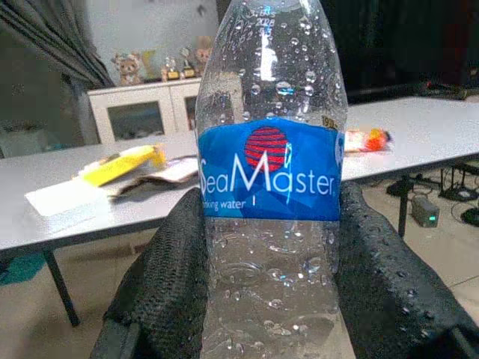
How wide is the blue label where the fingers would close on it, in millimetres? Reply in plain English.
Best guess: 26 mm.
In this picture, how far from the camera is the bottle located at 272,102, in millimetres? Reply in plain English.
I'd say 82 mm.
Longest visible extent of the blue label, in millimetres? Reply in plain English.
Approximately 40 mm.
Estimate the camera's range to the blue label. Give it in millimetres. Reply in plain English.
The depth is 77 mm.
